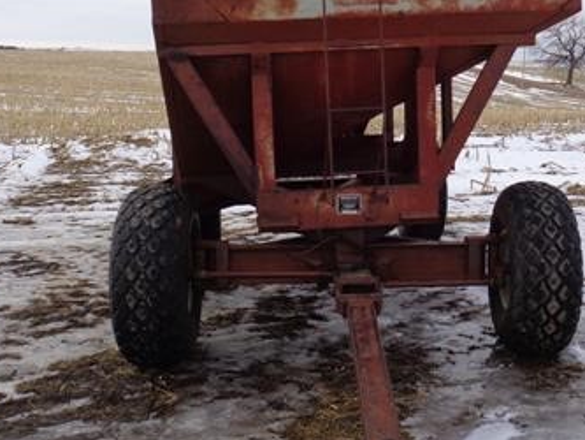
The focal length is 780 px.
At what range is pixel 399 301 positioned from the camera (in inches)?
222

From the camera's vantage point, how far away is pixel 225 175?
5.38 metres

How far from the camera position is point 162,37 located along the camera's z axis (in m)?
3.99

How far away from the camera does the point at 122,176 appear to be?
12367 mm

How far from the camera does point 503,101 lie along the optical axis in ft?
146

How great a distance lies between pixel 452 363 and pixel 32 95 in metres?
32.7

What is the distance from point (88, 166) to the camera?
13682 mm

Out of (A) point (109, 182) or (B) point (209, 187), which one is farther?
(A) point (109, 182)

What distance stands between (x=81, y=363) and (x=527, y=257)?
2498 millimetres

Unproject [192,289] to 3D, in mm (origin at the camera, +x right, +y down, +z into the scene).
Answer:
(-555, 386, 4457)

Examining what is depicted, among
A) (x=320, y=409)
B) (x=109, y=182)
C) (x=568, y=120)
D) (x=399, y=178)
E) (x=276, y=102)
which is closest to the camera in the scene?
(x=320, y=409)

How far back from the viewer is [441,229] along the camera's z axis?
285 inches

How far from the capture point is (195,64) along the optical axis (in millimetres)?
4233

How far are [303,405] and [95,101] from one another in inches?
1191

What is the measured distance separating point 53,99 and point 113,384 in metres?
30.1

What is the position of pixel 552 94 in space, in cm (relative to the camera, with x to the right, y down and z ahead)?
(1960, -947, 5741)

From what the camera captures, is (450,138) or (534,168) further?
(534,168)

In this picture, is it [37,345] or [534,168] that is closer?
[37,345]

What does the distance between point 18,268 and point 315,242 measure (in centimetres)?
302

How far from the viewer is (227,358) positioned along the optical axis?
15.0 ft

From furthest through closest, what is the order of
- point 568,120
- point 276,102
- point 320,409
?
point 568,120, point 276,102, point 320,409

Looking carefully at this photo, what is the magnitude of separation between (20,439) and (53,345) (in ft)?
4.02

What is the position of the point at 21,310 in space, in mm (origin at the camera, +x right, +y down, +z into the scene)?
(-1821, 607, 5472)
